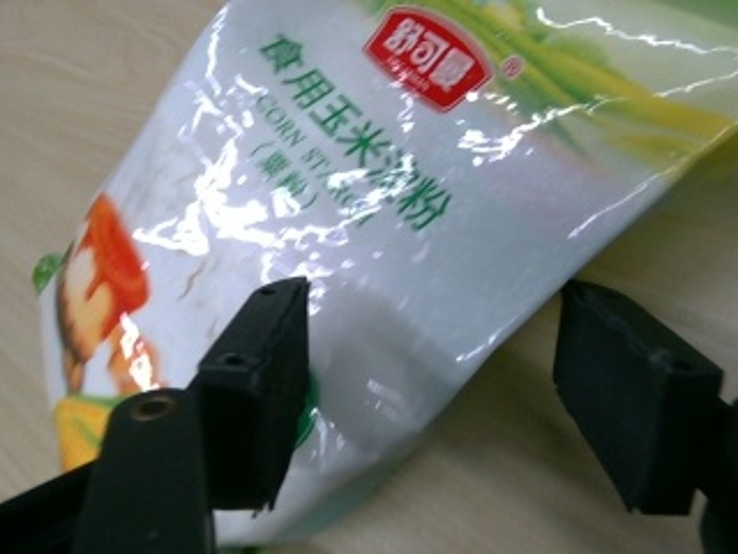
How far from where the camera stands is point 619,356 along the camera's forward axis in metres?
0.08

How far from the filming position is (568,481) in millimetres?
117

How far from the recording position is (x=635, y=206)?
0.09m

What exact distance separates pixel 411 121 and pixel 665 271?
0.247 ft

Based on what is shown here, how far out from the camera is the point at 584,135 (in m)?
0.09

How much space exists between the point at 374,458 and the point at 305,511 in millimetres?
26

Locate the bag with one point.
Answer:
[358,197]

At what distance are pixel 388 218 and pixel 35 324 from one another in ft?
0.55

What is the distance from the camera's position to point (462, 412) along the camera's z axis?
0.433ft

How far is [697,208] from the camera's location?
12.8 centimetres

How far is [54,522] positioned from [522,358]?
0.346ft

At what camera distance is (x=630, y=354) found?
0.241ft

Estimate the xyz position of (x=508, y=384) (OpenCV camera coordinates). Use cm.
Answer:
(3.7, 2.8, 13.0)

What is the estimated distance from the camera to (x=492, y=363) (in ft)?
0.44

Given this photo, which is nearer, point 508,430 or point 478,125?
point 478,125

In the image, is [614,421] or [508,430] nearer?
[614,421]

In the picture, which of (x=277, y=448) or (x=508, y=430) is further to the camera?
(x=508, y=430)

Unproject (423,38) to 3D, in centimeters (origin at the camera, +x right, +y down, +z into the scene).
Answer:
(1.2, -5.4, 11.2)
